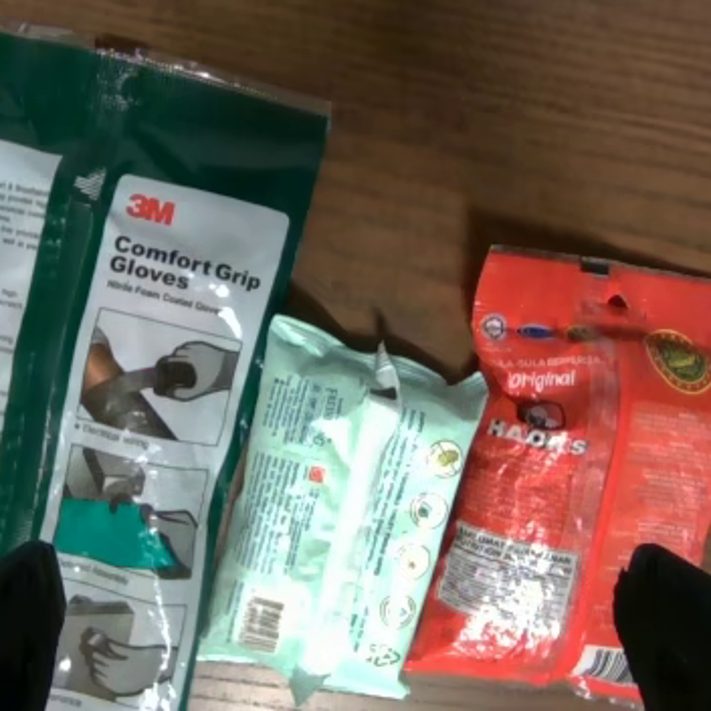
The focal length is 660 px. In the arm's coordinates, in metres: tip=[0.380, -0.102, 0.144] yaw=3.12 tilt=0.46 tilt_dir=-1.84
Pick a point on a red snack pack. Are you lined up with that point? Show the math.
Red snack pack: pixel (611, 340)
Spot straight below the gripper: (286, 442)
Gap right in the image ≈ 0.114 m
Gap up in the image ≈ 0.036 m
Image right, in the arm's axes = (cos(yaw), sin(yaw)) = (cos(3.12), sin(3.12)) = (-1.000, 0.022)
Image up, in the arm's axes = (-sin(yaw), cos(yaw)) = (-0.022, -1.000)
Move = gap right × image right + gap up × image up = 0.114 × (-1.000, 0.022) + 0.036 × (-0.022, -1.000) = (-0.115, -0.033) m
Goal = tip + move = (0.380, -0.102) + (-0.115, -0.033) = (0.265, -0.135) m
Length of the move = √((-0.115)² + (-0.033)²) = 0.120 m
Lined up (within 0.02 m)? 0.120 ≥ 0.02, so no
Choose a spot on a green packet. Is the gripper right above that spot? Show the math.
Green packet: pixel (364, 425)
Spot straight below the gripper: (286, 442)
Gap right in the image ≈ 0.027 m
Gap up in the image ≈ 0.007 m
Image right, in the arm's axes = (cos(yaw), sin(yaw)) = (cos(3.12), sin(3.12)) = (-1.000, 0.022)
Image up, in the arm's axes = (-sin(yaw), cos(yaw)) = (-0.022, -1.000)
Move = gap right × image right + gap up × image up = 0.027 × (-1.000, 0.022) + 0.007 × (-0.022, -1.000) = (-0.027, -0.006) m
Goal = tip + move = (0.380, -0.102) + (-0.027, -0.006) = (0.353, -0.108) m
Length of the move = √((-0.027)² + (-0.006)²) = 0.028 m
Lined up (within 0.02 m)? 0.028 ≥ 0.02, so no
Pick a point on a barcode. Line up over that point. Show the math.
Barcode: pixel (602, 663)
Spot straight below the gripper: (286, 442)
Gap right in the image ≈ 0.115 m
Gap up in the image ≈ -0.080 m
Image right, in the arm's axes = (cos(yaw), sin(yaw)) = (cos(3.12), sin(3.12)) = (-1.000, 0.022)
Image up, in the arm's axes = (-sin(yaw), cos(yaw)) = (-0.022, -1.000)
Move = gap right × image right + gap up × image up = 0.115 × (-1.000, 0.022) + (-0.080) × (-0.022, -1.000) = (-0.113, 0.083) m
Goal = tip + move = (0.380, -0.102) + (-0.113, 0.083) = (0.267, -0.019) m
Length of the move = √((-0.113)² + 0.083²) = 0.140 m
Already lined up (within 0.02 m)? 0.140 ≥ 0.02, so no
